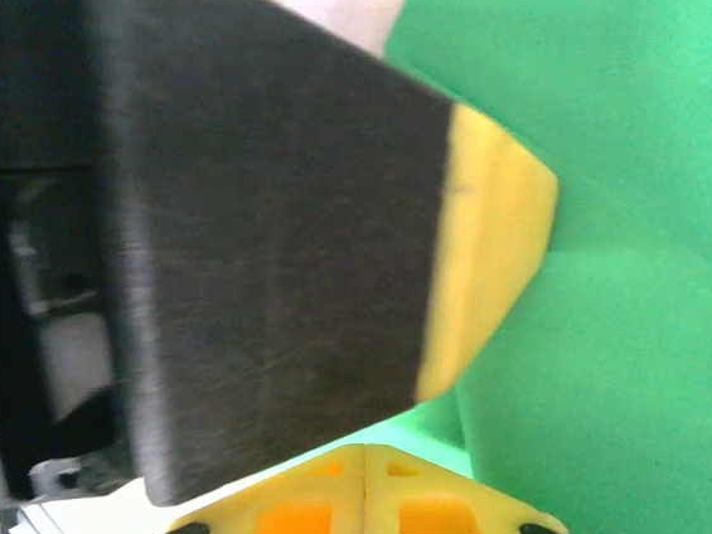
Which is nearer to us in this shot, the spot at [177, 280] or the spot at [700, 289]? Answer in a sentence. The nearer to the camera, of the spot at [177, 280] and the spot at [700, 289], is the spot at [177, 280].
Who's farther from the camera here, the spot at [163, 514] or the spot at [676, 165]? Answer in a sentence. Of the spot at [163, 514] and the spot at [676, 165], the camera is farther from the spot at [163, 514].
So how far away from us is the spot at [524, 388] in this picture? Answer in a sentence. Seen from the camera, the spot at [524, 388] lies at a depth of 9.3 cm.
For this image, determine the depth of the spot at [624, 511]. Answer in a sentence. Looking through the camera, the spot at [624, 511] is about 8.6 cm away.
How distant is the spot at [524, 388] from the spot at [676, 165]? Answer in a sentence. The Euclidean distance from the spot at [676, 165] to the spot at [524, 388] measures 4.6 cm.
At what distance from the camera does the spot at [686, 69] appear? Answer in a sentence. The range from the camera to the spot at [686, 69] is 7.0 cm.
